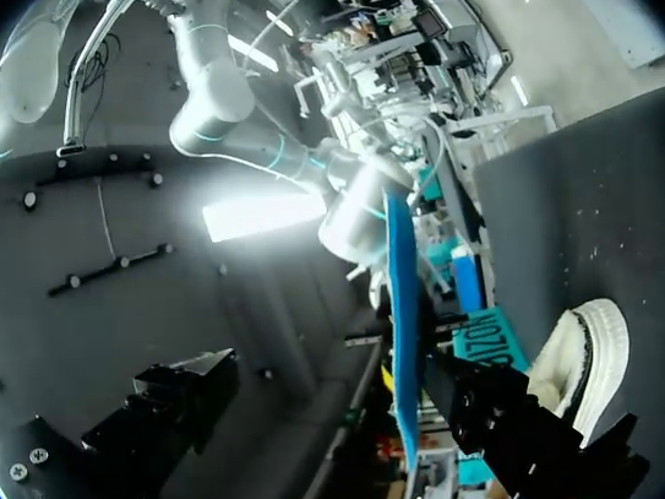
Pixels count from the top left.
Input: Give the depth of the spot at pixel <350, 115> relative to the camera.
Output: The distance between the lens and the spot at pixel <350, 115> is 130 cm.
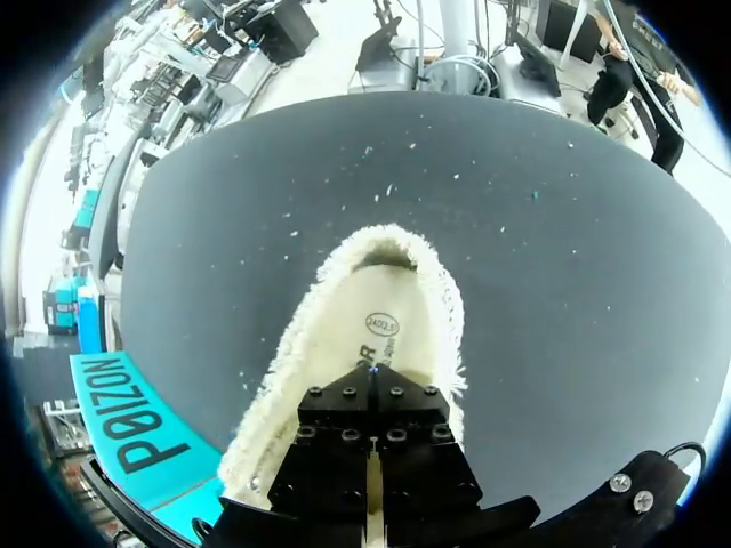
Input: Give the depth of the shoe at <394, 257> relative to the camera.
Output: The distance between the lens and the shoe at <394, 257> is 10 cm.
